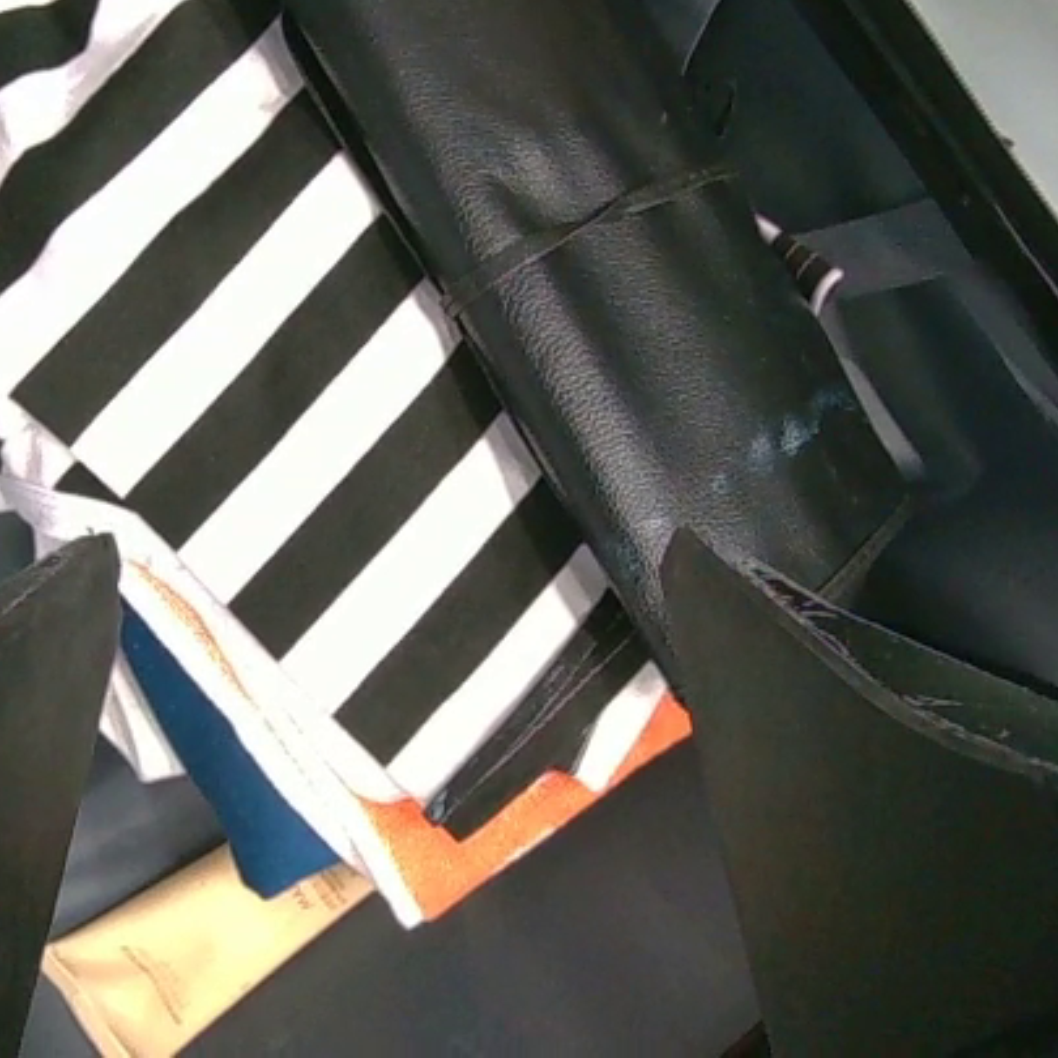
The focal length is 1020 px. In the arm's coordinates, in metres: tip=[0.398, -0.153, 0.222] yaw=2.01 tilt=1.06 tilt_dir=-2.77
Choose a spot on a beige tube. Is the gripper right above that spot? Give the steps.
Beige tube: pixel (178, 954)
Going straight down, the gripper lands at: (349, 586)
Gap right in the image ≈ -0.048 m
Gap up in the image ≈ -0.111 m
Image right, in the arm's axes = (cos(yaw), sin(yaw)) = (cos(2.01), sin(2.01)) = (-0.425, 0.905)
Image up, in the arm's axes = (-sin(yaw), cos(yaw)) = (-0.905, -0.425)
Move = gap right * image right + gap up * image up = -0.048 * (-0.425, 0.905) + (-0.111) * (-0.905, -0.425) = (0.121, 0.004) m
Target = tip + move = (0.398, -0.153) + (0.121, 0.004) = (0.519, -0.149) m
Distance to move = sqrt(0.121^2 + 0.004^2) = 0.121 m
Lined up (within 0.02 m)? 0.121 >= 0.02, so no
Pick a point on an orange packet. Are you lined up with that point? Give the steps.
Orange packet: pixel (479, 837)
Going straight down, the gripper lands at: (349, 586)
Gap right in the image ≈ 0.037 m
Gap up in the image ≈ -0.067 m
Image right, in the arm's axes = (cos(yaw), sin(yaw)) = (cos(2.01), sin(2.01)) = (-0.425, 0.905)
Image up, in the arm's axes = (-sin(yaw), cos(yaw)) = (-0.905, -0.425)
Move = gap right * image right + gap up * image up = 0.037 * (-0.425, 0.905) + (-0.067) * (-0.905, -0.425) = (0.045, 0.062) m
Target = tip + move = (0.398, -0.153) + (0.045, 0.062) = (0.443, -0.091) m
Distance to move = sqrt(0.045^2 + 0.062^2) = 0.077 m
Lined up (within 0.02 m)? 0.077 >= 0.02, so no
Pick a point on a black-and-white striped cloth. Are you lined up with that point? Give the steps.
Black-and-white striped cloth: pixel (192, 301)
Going straight down, the gripper lands at: (349, 586)
Gap right in the image ≈ -0.040 m
Gap up in the image ≈ 0.070 m
Image right, in the arm's axes = (cos(yaw), sin(yaw)) = (cos(2.01), sin(2.01)) = (-0.425, 0.905)
Image up, in the arm's axes = (-sin(yaw), cos(yaw)) = (-0.905, -0.425)
Move = gap right * image right + gap up * image up = -0.040 * (-0.425, 0.905) + 0.070 * (-0.905, -0.425) = (-0.046, -0.066) m
Target = tip + move = (0.398, -0.153) + (-0.046, -0.066) = (0.352, -0.219) m
Distance to move = sqrt((-0.046)^2 + (-0.066)^2) = 0.080 m
Lined up (within 0.02 m)? 0.080 >= 0.02, so no
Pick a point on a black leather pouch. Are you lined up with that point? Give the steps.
Black leather pouch: pixel (609, 249)
Going straight down, the gripper lands at: (349, 586)
Gap right in the image ≈ 0.066 m
Gap up in the image ≈ 0.085 m
Image right, in the arm's axes = (cos(yaw), sin(yaw)) = (cos(2.01), sin(2.01)) = (-0.425, 0.905)
Image up, in the arm's axes = (-sin(yaw), cos(yaw)) = (-0.905, -0.425)
Move = gap right * image right + gap up * image up = 0.066 * (-0.425, 0.905) + 0.085 * (-0.905, -0.425) = (-0.105, 0.024) m
Target = tip + move = (0.398, -0.153) + (-0.105, 0.024) = (0.293, -0.129) m
Distance to move = sqrt((-0.105)^2 + 0.024^2) = 0.108 m
Lined up (within 0.02 m)? 0.108 >= 0.02, so no
